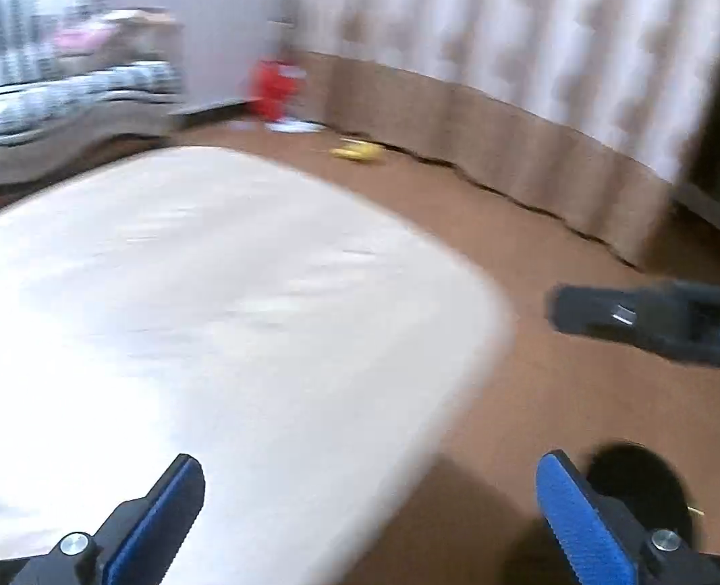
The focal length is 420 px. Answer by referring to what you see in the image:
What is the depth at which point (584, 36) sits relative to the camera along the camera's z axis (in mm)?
1234

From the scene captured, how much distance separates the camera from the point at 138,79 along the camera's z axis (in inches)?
36.39

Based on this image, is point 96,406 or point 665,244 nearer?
point 96,406

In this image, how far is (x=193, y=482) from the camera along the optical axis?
0.304ft

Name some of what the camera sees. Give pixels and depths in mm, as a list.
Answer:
- black trash bin (635, 496): 478 mm
- pale wooden table (203, 308): 284 mm

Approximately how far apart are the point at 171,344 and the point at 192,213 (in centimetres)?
18.0

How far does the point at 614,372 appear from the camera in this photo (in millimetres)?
973

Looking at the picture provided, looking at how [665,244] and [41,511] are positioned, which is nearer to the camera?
[41,511]

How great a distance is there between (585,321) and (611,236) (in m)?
1.74

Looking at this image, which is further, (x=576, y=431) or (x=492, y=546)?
(x=576, y=431)

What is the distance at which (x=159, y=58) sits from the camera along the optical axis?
39.93 inches

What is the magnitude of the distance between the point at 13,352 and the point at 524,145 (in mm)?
1801

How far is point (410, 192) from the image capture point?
5.305 feet

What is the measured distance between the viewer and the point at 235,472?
0.19 meters

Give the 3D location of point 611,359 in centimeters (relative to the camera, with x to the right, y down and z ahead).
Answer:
(71.4, 17.4, 101.1)

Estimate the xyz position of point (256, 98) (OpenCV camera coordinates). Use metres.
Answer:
(-0.589, -1.128, 2.163)

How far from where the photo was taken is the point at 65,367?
219 mm

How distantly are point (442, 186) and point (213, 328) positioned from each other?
160.2 centimetres
